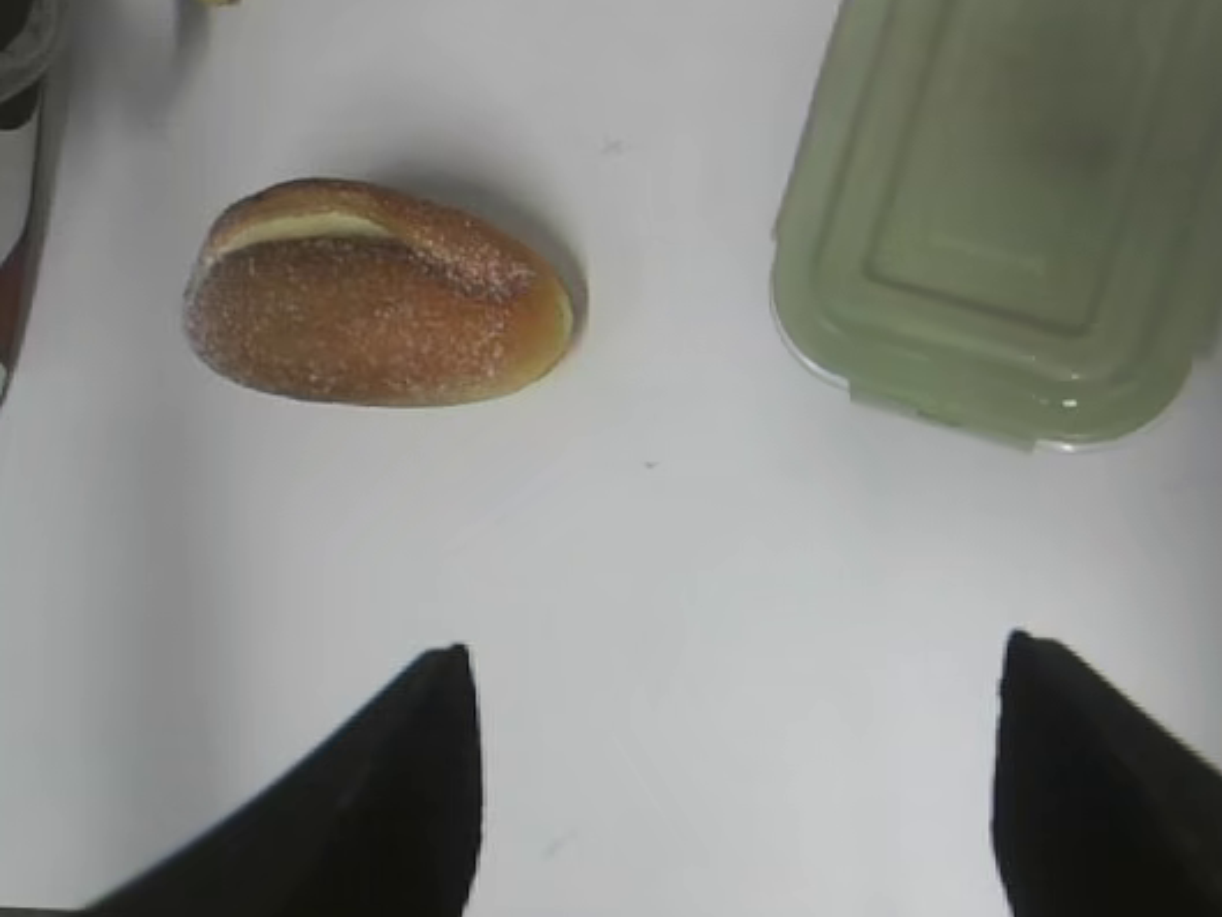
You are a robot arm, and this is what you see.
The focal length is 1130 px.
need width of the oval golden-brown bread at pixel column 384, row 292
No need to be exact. about 59 mm
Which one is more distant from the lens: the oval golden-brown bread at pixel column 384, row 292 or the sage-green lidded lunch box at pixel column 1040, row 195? the oval golden-brown bread
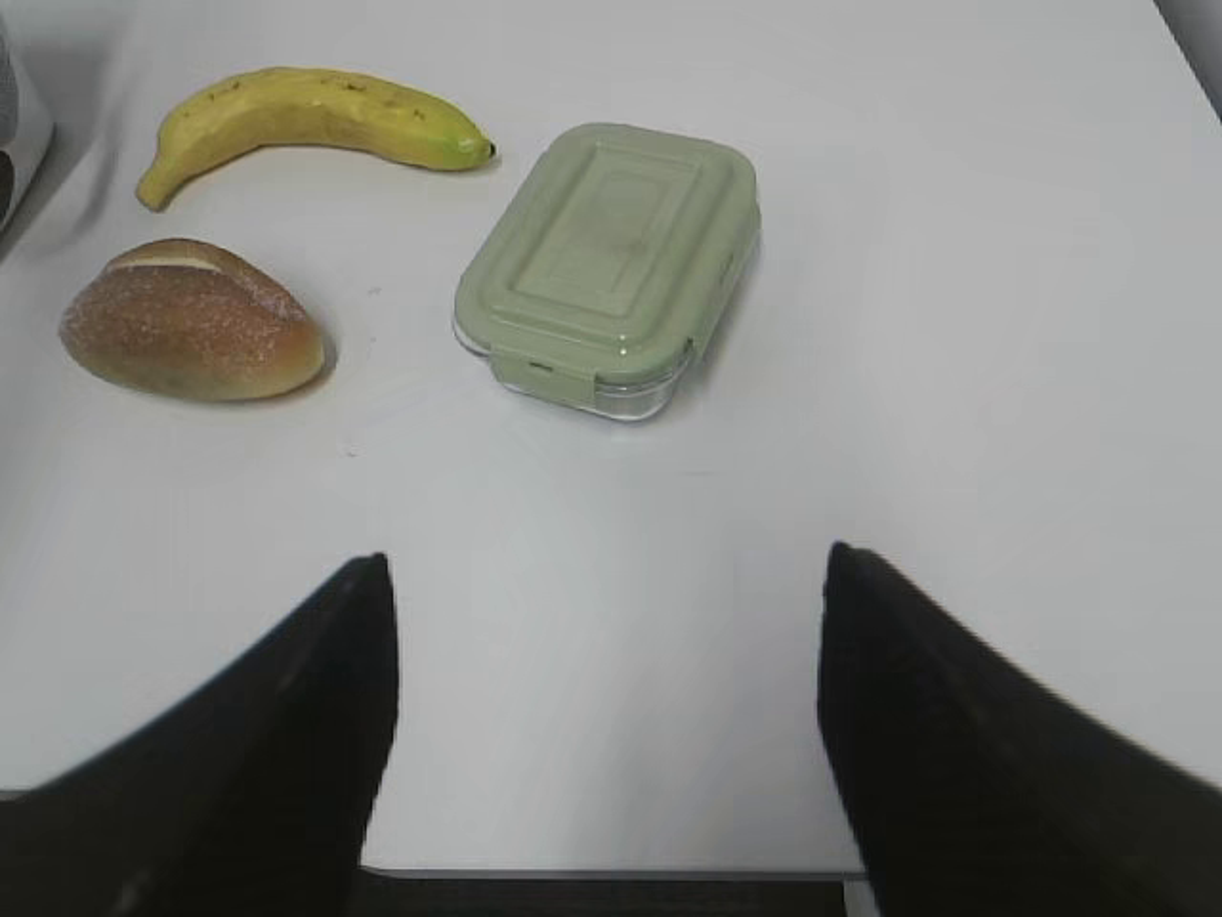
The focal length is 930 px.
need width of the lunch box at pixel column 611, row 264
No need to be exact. about 106 mm
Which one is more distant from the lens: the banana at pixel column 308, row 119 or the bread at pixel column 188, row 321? the banana
